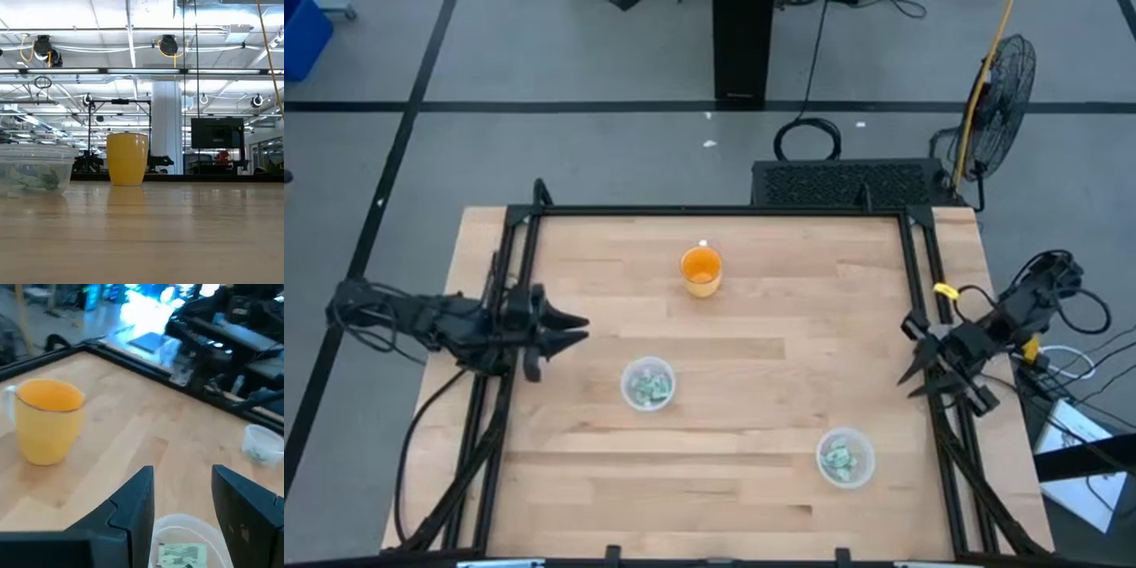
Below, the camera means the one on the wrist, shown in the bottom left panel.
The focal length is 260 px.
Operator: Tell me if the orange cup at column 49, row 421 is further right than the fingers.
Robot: No.
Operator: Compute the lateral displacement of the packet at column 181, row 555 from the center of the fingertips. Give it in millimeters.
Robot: right 16
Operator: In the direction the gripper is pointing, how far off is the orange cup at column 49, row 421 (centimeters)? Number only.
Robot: 19.5
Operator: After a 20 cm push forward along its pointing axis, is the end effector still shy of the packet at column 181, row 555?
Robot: No.
